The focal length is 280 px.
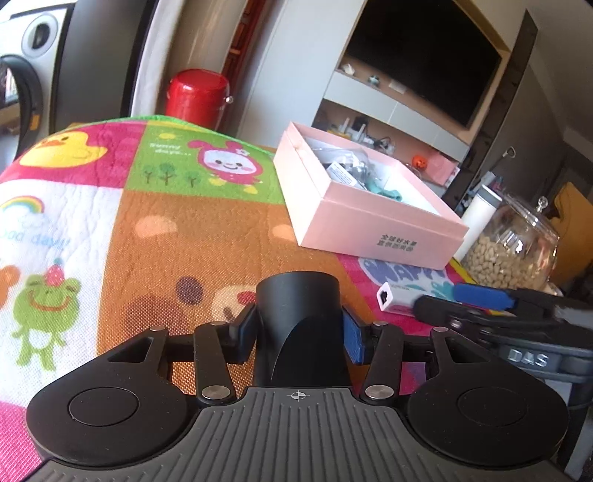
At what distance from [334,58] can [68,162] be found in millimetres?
1657

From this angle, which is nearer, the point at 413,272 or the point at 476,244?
the point at 413,272

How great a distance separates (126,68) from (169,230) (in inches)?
39.73

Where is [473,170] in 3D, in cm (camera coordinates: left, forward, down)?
(-202.1, 264.5, -84.4)

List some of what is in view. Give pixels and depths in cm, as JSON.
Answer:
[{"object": "pink box", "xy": [371, 230], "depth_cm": 25.3}, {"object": "adapter", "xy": [397, 297], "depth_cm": 20.9}, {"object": "red canister", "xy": [196, 96], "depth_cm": 90.4}, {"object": "black nozzle", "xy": [298, 308], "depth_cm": 12.1}, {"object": "cartoon mat", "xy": [178, 230], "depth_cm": 20.9}]

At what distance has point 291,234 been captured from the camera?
0.866ft

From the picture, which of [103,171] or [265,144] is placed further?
[265,144]

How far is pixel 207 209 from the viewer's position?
0.25 meters

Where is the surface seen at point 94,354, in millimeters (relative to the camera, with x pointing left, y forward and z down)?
(104, 106, 57)

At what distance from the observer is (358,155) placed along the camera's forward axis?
352mm

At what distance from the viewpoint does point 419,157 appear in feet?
8.17

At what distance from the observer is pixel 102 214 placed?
18.5cm

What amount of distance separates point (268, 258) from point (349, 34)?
5.641ft

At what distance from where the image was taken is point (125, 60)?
722 mm

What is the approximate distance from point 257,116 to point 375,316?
1.59 meters

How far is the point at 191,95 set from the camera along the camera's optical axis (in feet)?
2.94

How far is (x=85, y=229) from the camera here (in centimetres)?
16.5

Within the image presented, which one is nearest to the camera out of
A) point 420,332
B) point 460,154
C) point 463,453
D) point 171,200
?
point 463,453
